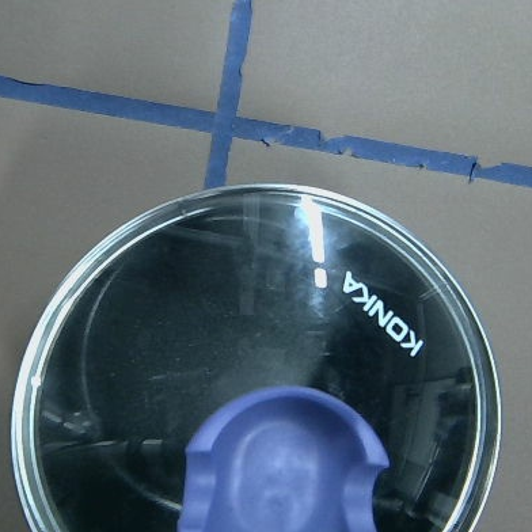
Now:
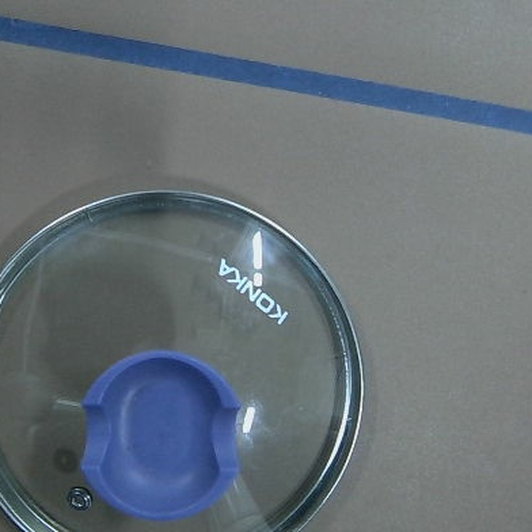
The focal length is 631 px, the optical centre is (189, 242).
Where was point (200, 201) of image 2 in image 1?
out of view
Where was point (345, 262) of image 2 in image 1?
out of view
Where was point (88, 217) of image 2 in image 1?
out of view
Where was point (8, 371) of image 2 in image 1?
out of view
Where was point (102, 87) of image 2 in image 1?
out of view
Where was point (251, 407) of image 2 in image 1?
out of view
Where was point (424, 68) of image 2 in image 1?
out of view
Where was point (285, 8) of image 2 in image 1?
out of view
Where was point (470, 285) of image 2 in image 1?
out of view
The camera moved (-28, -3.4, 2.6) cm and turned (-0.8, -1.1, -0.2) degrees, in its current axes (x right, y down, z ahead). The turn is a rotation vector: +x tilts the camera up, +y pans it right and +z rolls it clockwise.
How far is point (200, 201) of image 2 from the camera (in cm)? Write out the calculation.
Same point in image 1: out of view, so can't triangulate
Depth by eye ≈ 27.2 cm
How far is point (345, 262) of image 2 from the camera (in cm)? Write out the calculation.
Same point in image 1: out of view, so can't triangulate
Depth by eye ≈ 27.7 cm
